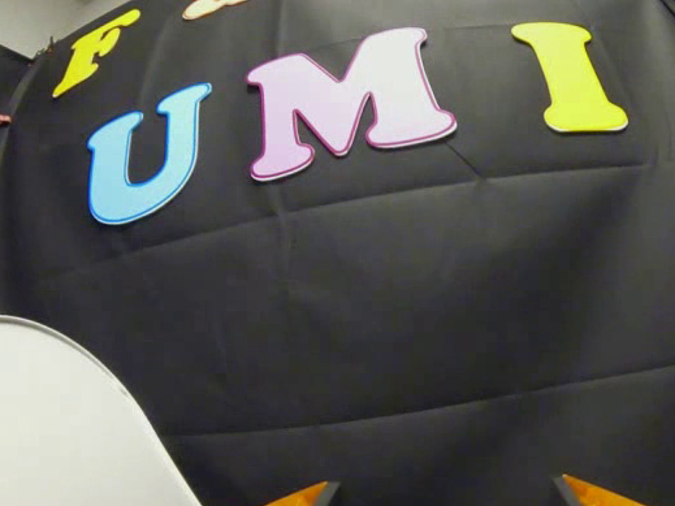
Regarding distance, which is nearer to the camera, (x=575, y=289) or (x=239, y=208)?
(x=575, y=289)

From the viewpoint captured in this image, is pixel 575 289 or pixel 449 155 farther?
pixel 449 155

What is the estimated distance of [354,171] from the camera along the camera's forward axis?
67.4cm

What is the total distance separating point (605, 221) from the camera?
574 mm

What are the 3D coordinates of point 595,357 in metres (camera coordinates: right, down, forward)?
(0.400, 0.183, 0.549)

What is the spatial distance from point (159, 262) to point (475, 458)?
0.68 metres

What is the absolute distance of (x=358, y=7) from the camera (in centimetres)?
74.0

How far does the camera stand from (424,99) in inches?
26.17

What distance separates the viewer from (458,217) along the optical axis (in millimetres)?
627

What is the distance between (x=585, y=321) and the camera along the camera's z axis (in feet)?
1.84

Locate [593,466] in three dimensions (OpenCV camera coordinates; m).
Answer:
(0.414, 0.411, 0.517)

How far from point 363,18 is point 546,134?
462 millimetres

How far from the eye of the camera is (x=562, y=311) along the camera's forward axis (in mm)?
572

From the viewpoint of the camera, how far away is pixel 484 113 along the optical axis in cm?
64.2

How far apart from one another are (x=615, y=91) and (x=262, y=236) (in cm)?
70.1

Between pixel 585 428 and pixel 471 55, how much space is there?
2.577ft

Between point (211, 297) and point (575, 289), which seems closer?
point (575, 289)
